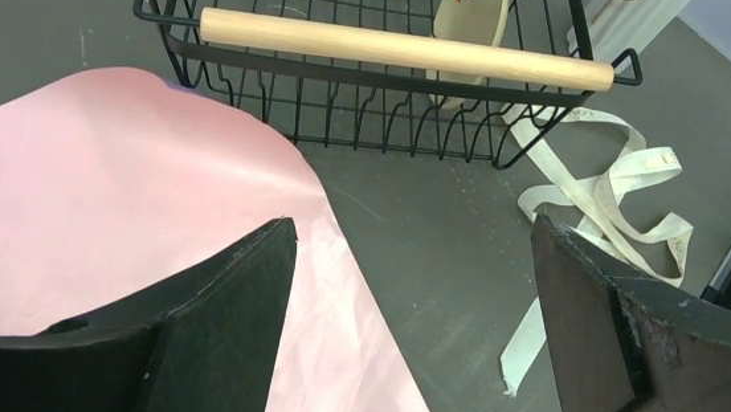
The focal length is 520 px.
(1) Distance from the jaw tips to the wooden handle @ x=223, y=27 along the approach axis?
Solution: roughly 15.3 cm
(2) Relative to the gripper, how far over to the left or right is the wooden handle @ x=223, y=27?
Solution: left by 10.2 cm
